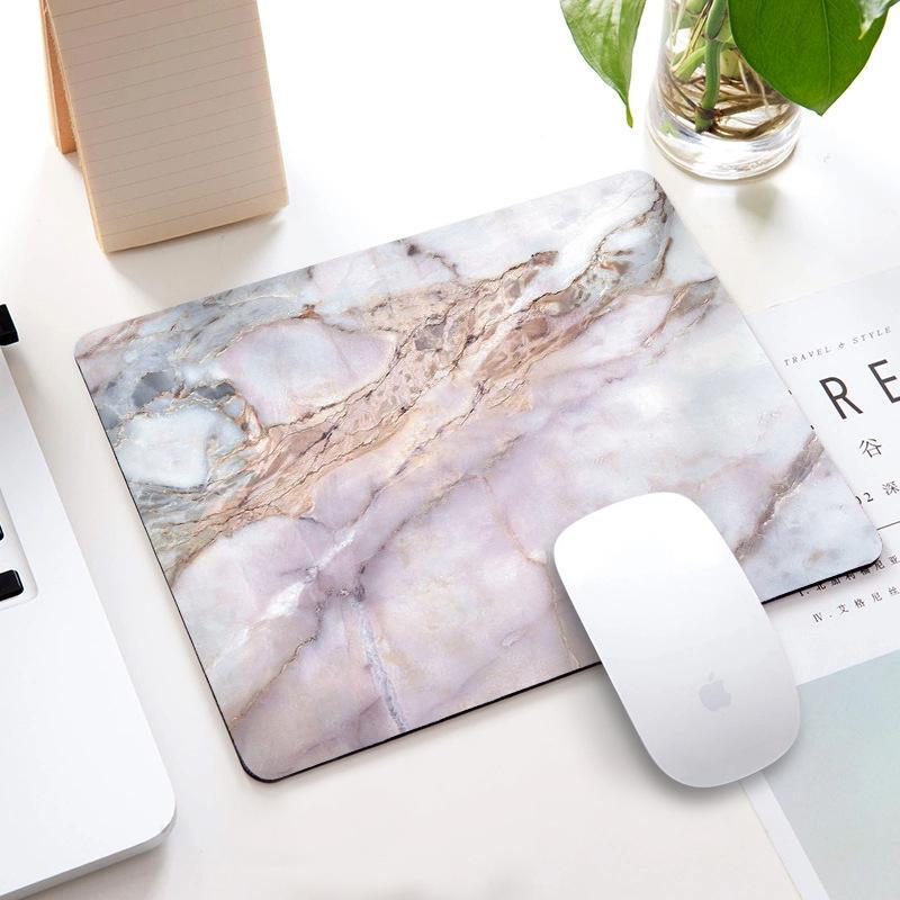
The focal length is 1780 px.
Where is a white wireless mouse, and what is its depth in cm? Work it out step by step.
Pixel: (682, 638)
Edge pixels: (608, 507), (756, 771)
Apparent size = √((756 − 608)² + (771 − 507)²) = 303 px
True size ≈ 10.4 cm
Depth = focal length × true size / apparent size = 1780 × 10.4 / 303 = 61.1 cm
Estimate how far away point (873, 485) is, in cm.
66.6
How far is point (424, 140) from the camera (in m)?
0.751
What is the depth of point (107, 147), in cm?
66.8
